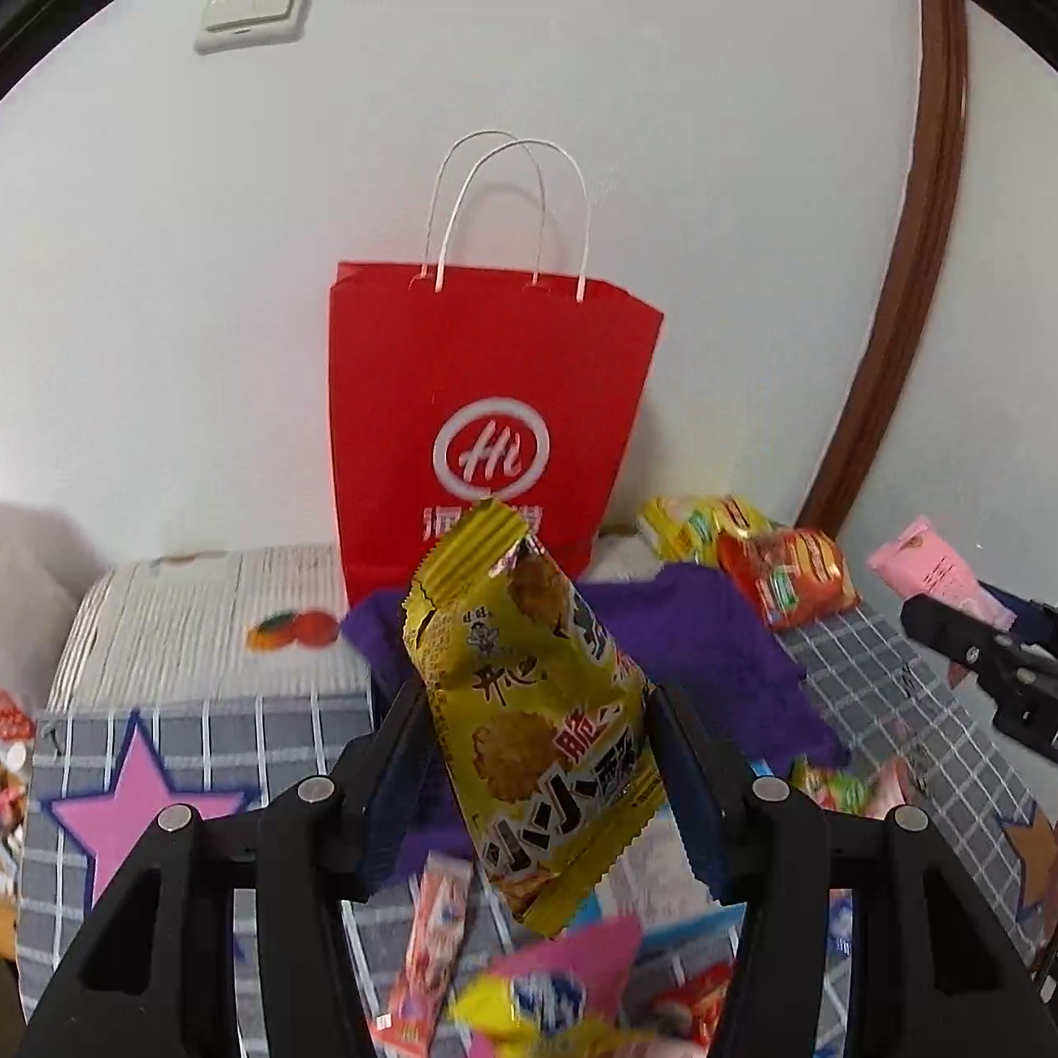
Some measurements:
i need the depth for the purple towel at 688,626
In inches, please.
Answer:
17.7
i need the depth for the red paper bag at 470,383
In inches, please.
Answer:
12.1
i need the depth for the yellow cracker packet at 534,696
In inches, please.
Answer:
3.7
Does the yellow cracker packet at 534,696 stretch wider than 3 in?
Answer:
no
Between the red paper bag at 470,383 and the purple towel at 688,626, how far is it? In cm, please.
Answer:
29.0
